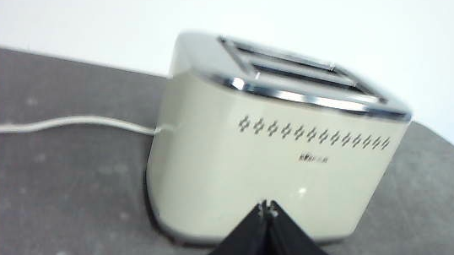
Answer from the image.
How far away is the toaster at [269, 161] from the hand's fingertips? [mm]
The gap from the gripper tips to the toaster at [269, 161] is around 208 millimetres.
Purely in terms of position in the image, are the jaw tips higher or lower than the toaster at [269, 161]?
The jaw tips are lower in the image.
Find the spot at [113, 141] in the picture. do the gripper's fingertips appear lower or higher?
In the picture, the gripper's fingertips appear lower than the spot at [113, 141].
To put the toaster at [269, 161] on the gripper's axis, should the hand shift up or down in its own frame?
To aim directly at the toaster at [269, 161], the end effector must shift, in its own frame, down.
